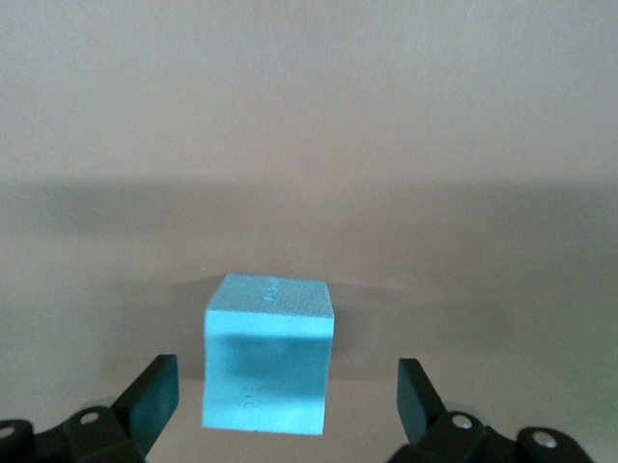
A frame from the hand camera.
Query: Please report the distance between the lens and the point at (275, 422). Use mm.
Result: Approximately 171 millimeters.
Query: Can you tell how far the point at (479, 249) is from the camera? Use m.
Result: The point at (479, 249) sits about 0.21 meters away.
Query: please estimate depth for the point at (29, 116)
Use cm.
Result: Roughly 19 centimeters.
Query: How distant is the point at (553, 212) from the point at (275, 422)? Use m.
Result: I'd say 0.18 meters.
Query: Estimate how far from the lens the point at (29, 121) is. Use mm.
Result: It's about 188 millimeters away.
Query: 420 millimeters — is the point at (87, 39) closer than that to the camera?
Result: Yes.
